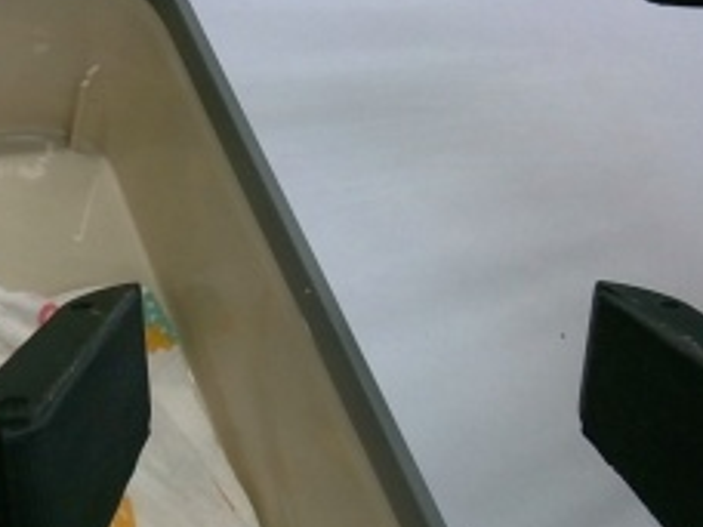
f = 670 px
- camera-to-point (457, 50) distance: 41 cm
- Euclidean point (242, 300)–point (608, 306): 12 cm
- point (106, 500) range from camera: 8 cm
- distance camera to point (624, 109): 45 cm
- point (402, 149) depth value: 34 cm
